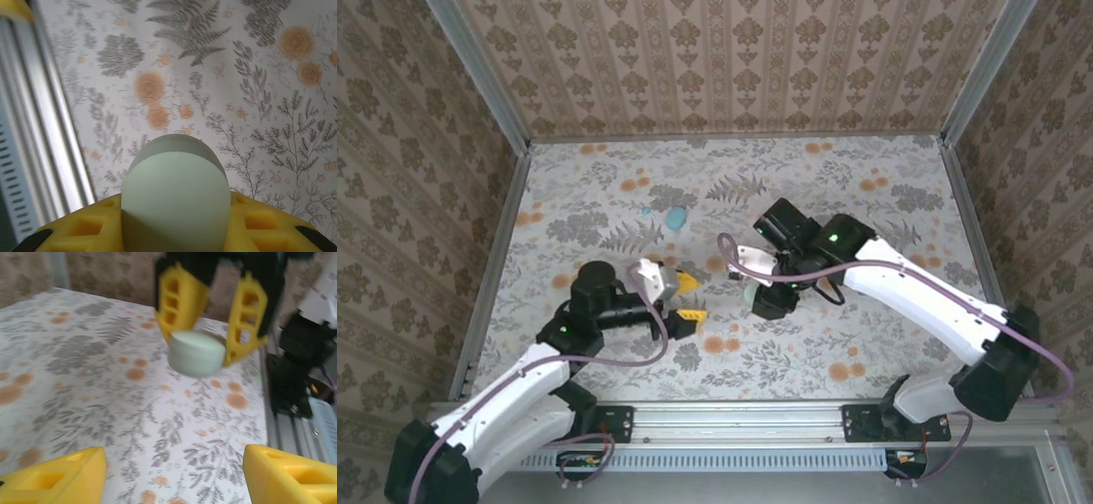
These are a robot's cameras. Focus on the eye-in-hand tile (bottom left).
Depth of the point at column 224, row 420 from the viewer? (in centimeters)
about 36.3 cm
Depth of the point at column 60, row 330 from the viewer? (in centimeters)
about 53.7 cm
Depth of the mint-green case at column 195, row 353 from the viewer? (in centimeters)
about 13.9 cm
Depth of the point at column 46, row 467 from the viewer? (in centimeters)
about 7.3 cm
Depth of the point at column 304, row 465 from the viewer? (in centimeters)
about 6.9 cm
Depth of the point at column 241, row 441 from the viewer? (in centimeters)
about 33.3 cm
